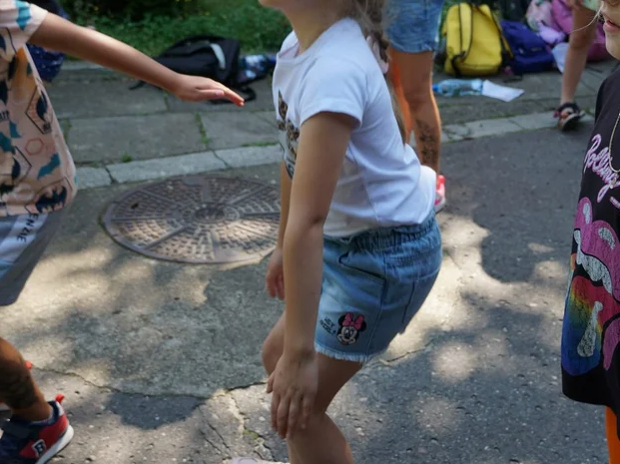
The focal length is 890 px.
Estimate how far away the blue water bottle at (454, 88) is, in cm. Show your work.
Endpoints: (432, 87), (482, 87)
True span: about 34.1 cm
Span in the image = 482 - 432 = 50 px
Distance from the camera = focal length * true span / span in the image = 890 * 34.1 / 50 = 607.0 cm
